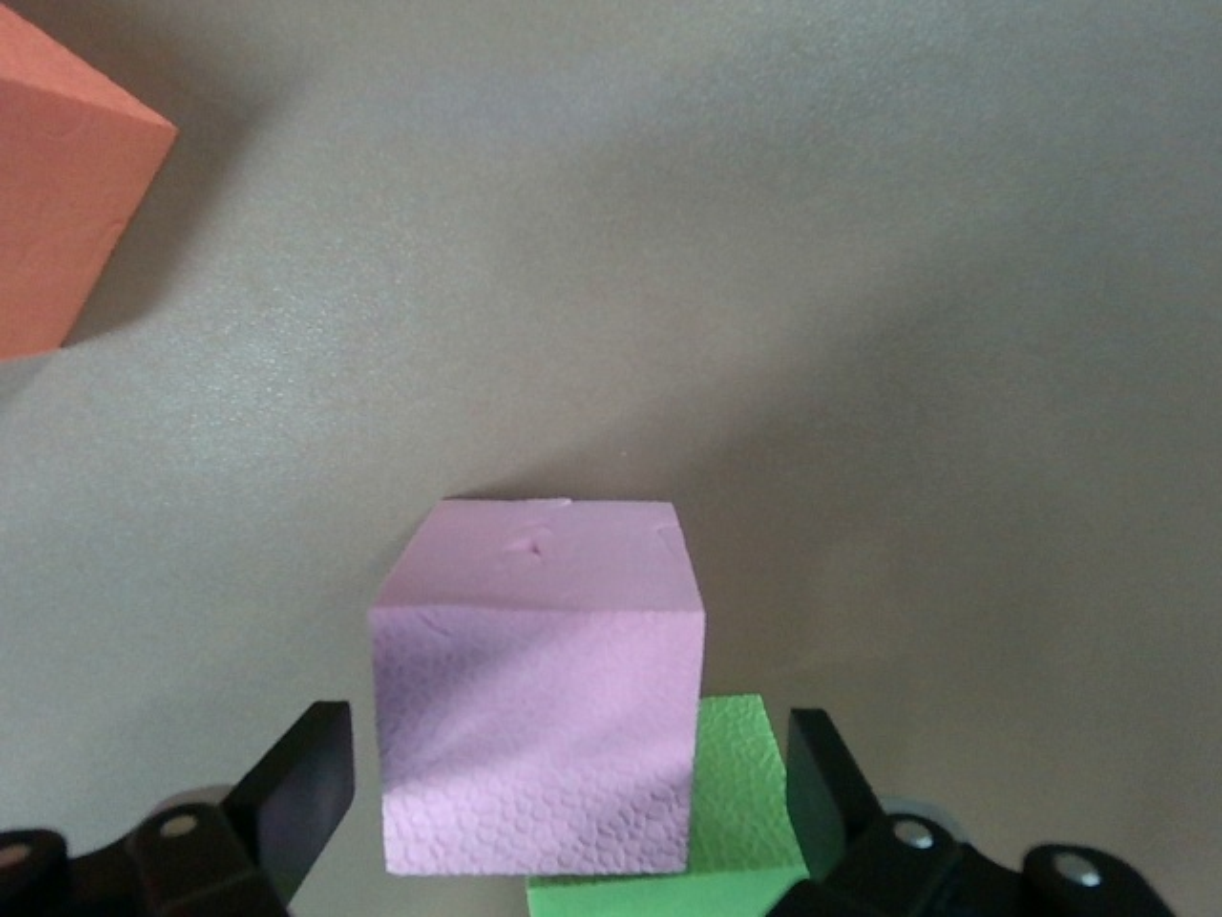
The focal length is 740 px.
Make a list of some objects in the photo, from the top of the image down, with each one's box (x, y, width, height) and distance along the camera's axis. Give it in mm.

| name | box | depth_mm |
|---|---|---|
| orange foam cube | [0, 6, 178, 353] | 140 |
| purple foam cube | [370, 501, 335, 374] | 135 |
| green foam cube | [527, 695, 281, 222] | 160 |

